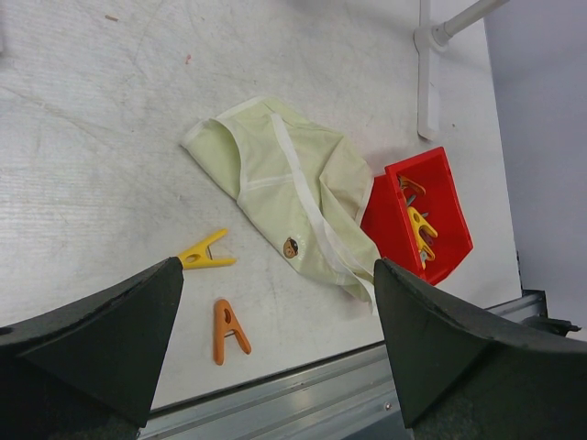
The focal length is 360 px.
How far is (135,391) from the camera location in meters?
0.10

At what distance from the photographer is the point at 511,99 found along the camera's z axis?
782 mm

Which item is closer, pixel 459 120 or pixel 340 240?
pixel 340 240

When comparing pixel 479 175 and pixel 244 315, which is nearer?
pixel 244 315

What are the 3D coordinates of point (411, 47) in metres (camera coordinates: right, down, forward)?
(0.194, -0.287, 0.579)

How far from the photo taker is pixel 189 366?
0.32m

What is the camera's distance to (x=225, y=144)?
341 millimetres

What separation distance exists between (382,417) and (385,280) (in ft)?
1.31

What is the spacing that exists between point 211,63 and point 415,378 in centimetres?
36.1

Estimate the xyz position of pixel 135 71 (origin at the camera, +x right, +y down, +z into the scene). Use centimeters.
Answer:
(-14.3, -13.9, 32.6)

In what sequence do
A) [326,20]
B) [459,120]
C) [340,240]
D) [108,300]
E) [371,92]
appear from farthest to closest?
[459,120] → [371,92] → [326,20] → [340,240] → [108,300]

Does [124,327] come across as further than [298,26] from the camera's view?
No

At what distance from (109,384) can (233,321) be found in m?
0.26

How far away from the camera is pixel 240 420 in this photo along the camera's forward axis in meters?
0.35

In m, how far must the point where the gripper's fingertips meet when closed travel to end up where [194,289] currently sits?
0.21

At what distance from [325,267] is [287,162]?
12.2cm

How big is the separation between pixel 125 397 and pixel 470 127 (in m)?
0.71

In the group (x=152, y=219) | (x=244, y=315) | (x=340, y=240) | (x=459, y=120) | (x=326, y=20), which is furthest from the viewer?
(x=459, y=120)

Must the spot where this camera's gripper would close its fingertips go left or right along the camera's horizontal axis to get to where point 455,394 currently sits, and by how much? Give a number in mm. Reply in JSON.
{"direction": "right", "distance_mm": 40}

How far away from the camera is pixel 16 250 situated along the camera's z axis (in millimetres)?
263

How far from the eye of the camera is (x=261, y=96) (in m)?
0.40

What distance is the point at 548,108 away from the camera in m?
0.73

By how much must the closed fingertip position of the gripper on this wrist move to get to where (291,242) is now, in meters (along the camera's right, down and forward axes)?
(0.005, 0.003, 0.249)

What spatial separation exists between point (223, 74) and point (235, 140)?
90 mm

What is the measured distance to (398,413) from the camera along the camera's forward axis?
0.47 metres

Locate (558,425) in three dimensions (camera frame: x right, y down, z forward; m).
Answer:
(0.039, 0.029, 0.052)

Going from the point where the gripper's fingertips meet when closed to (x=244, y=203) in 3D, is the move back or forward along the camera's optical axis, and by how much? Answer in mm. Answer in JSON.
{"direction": "forward", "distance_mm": 209}
